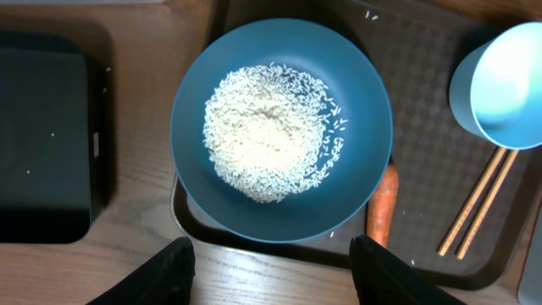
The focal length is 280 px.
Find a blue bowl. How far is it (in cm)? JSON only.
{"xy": [294, 42], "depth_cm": 25.9}
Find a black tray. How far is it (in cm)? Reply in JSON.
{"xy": [418, 39], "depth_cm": 29.2}
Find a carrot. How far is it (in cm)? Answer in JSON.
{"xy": [384, 196], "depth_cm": 29.2}
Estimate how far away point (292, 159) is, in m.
0.298
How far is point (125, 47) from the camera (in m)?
0.268
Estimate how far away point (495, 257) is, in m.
0.342
